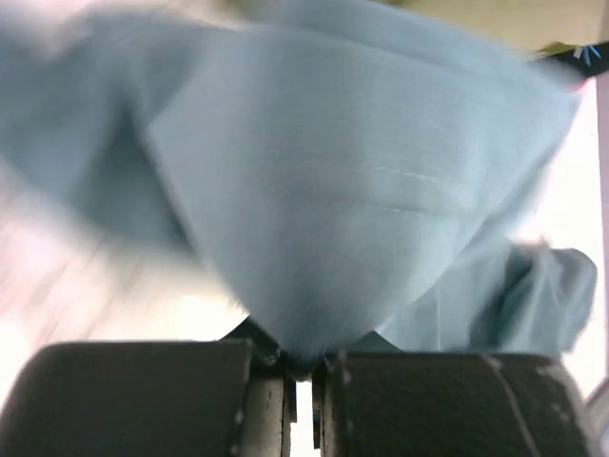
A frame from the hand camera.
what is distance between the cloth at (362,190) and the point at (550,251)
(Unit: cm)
Around 36.0 cm.
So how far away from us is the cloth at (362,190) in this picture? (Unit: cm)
Around 12.7 cm.
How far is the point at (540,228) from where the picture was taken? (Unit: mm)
Around 455 mm.
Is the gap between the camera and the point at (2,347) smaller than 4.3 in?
No.
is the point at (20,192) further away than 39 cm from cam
No.
